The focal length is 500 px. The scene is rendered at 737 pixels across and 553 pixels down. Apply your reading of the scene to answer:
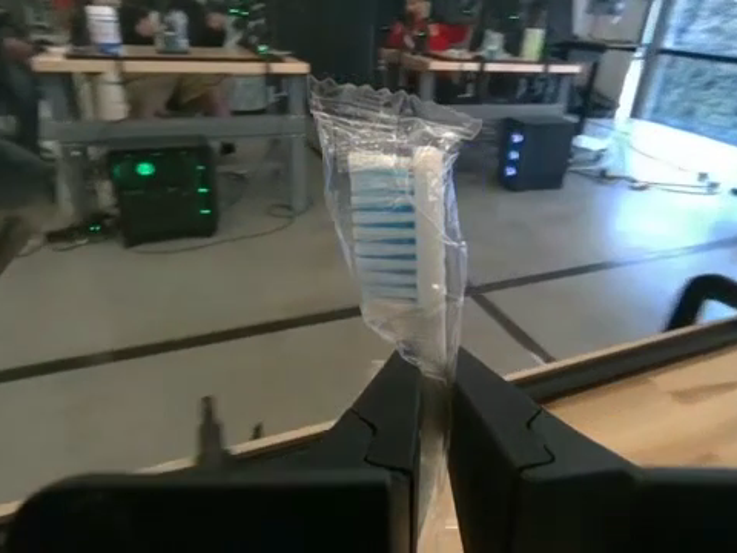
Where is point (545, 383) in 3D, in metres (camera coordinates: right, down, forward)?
(0.160, 0.096, 0.440)

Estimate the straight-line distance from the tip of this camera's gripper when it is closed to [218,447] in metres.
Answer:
0.274

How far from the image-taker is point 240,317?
2106 mm

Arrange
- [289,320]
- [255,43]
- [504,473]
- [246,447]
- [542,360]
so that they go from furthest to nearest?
[255,43] → [289,320] → [542,360] → [246,447] → [504,473]

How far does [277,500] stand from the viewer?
1.37 inches

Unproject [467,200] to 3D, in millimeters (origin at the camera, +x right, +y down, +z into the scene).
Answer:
(685, -522, 3405)

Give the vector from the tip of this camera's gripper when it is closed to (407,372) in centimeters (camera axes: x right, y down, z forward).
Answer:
(-0.7, -0.3, -2.0)

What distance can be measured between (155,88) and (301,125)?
2.630 feet

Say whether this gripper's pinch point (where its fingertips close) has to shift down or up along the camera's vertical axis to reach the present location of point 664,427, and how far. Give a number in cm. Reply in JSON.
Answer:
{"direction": "down", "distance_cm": 11.0}

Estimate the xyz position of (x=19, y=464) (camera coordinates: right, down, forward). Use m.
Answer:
(-0.978, 0.528, 1.411)

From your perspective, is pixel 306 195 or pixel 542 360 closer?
pixel 542 360

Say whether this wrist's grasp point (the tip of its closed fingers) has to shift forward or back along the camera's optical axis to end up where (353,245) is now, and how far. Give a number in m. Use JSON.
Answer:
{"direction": "back", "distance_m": 0.018}

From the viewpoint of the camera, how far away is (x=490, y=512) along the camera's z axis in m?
0.067

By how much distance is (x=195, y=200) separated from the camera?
268.4 centimetres

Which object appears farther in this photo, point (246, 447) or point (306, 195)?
point (306, 195)

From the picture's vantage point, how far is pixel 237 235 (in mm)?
2821

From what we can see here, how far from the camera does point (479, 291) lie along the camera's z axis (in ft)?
7.557

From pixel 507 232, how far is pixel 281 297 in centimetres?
143.9

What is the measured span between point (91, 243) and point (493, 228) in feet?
7.352

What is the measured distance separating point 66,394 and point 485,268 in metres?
1.870

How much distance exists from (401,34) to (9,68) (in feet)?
7.827

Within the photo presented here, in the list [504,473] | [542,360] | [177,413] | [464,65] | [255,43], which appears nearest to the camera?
[504,473]

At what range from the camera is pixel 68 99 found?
2.551 m

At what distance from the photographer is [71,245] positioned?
262.5 centimetres

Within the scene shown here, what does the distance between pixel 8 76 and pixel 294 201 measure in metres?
1.662

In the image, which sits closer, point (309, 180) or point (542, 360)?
point (542, 360)

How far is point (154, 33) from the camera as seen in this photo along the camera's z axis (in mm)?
2710
